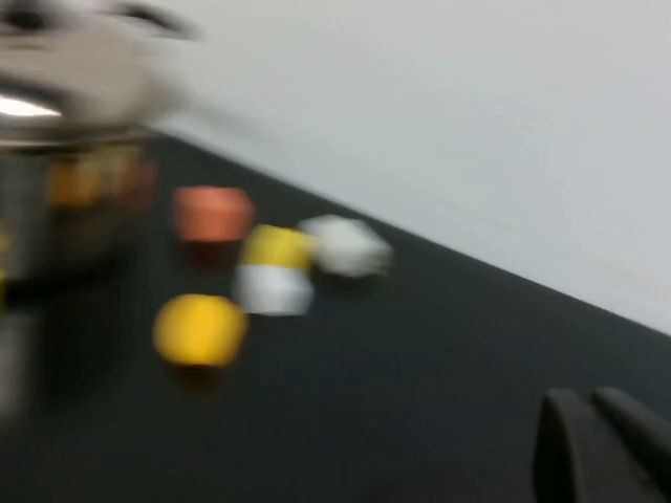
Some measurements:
Hey, which is nearer the camera, the spot at [664, 400] or the pot @ [41, 190]?
Answer:
the pot @ [41, 190]
Hey, which is nearer the camera, the spot at [506, 334] or the spot at [311, 87]?
Answer:
the spot at [506, 334]
Hey, which is nearer the camera, the spot at [620, 109] or the spot at [84, 227]?
Answer:
the spot at [84, 227]
Hey, which is nearer the camera, the spot at [489, 82] or the spot at [385, 331]?
Answer:
the spot at [385, 331]
Next, the distance between the spot at [664, 400] and the spot at [311, 87].
Answer:
47.1 cm
